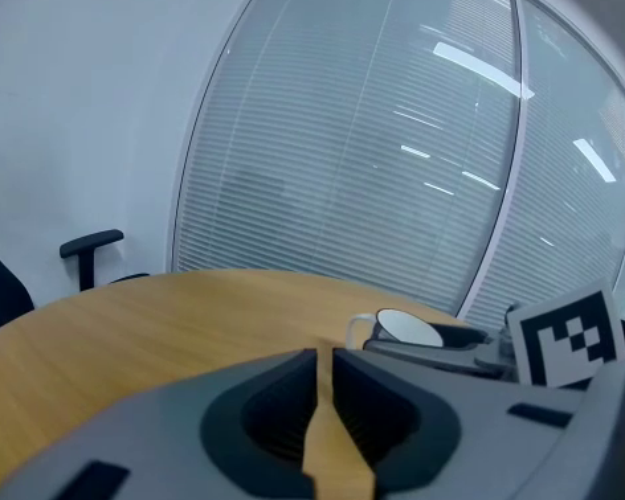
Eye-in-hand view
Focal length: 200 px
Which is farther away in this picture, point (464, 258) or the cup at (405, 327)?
point (464, 258)
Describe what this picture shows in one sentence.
A gripper's dark-tipped jaws are in the foreground over a round wooden table with a mug and a black-and-white square marker beyond them, in a room with a glass wall with blinds and a black chair partly in view on the left.
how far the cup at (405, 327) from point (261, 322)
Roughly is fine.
20 cm
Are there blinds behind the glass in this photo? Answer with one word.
Yes
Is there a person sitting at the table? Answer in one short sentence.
No, nobody is sitting at the table.
